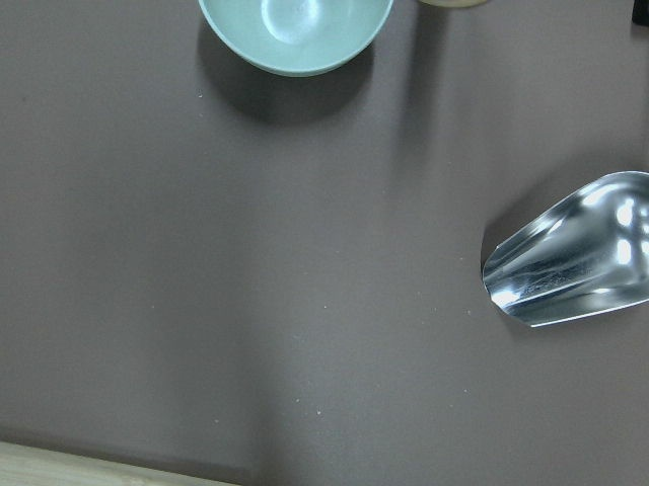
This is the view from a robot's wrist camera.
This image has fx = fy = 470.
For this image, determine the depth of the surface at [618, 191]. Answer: 35.1 centimeters, roughly.
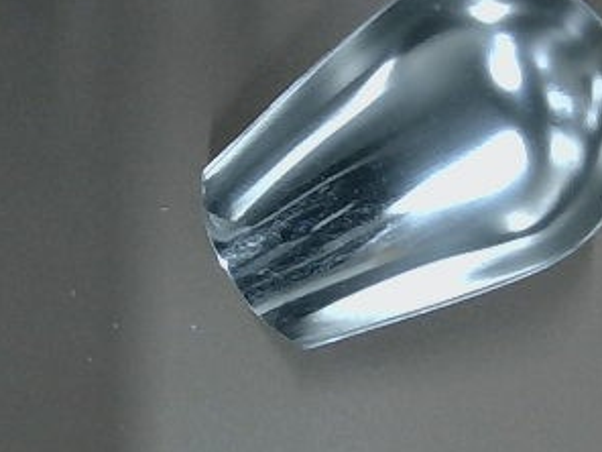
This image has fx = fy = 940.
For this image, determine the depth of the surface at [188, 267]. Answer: 33.6 centimeters, roughly.
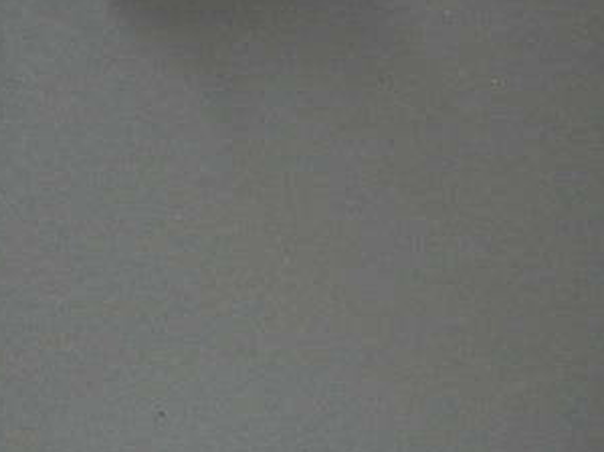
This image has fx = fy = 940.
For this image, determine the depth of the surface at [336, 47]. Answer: 36.5 centimeters, roughly.
